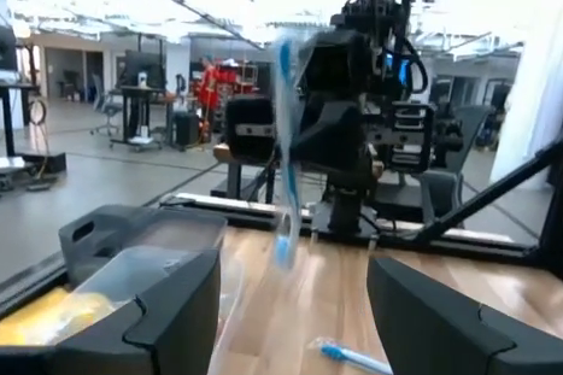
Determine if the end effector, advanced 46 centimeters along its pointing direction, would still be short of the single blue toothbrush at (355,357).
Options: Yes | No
No
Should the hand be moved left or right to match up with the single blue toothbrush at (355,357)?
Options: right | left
right
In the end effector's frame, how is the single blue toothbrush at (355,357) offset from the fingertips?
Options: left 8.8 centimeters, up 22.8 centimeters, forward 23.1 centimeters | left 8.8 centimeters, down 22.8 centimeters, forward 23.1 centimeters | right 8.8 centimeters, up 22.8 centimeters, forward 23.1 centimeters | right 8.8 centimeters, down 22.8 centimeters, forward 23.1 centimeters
right 8.8 centimeters, down 22.8 centimeters, forward 23.1 centimeters
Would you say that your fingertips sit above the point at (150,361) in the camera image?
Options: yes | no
yes
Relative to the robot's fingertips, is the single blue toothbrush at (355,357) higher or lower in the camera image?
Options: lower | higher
lower
